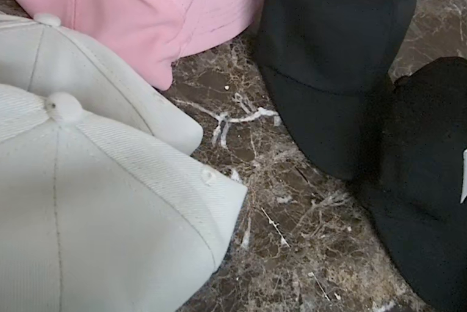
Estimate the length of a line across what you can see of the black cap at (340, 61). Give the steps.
True size ≈ 13.3 cm
Endpoints: (257, 39), (387, 74)
Size in pixels = √((387 - 257)² + (74 - 39)²) = 135 px
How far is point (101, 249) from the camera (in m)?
0.140
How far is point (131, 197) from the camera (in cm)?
15.6
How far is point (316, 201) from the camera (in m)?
0.354
